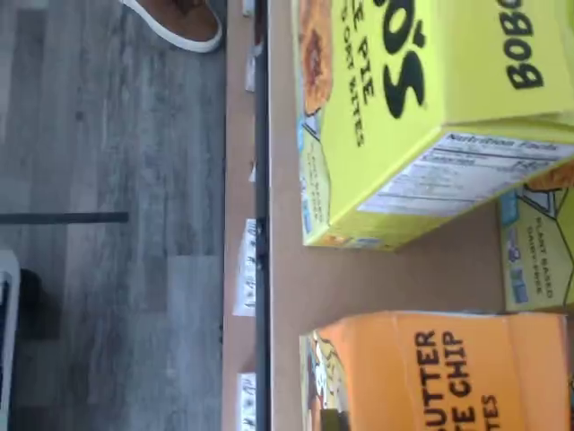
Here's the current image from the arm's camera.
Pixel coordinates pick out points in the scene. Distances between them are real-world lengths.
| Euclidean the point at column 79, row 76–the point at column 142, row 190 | 260 millimetres. |
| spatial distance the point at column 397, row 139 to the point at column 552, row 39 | 48 millimetres. |
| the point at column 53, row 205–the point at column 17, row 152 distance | 121 millimetres. |
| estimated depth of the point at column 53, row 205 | 975 millimetres. |
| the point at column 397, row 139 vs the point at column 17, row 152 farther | The point at column 17, row 152. |
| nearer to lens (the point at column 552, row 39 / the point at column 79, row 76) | The point at column 552, row 39. |
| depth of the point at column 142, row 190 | 1005 millimetres. |
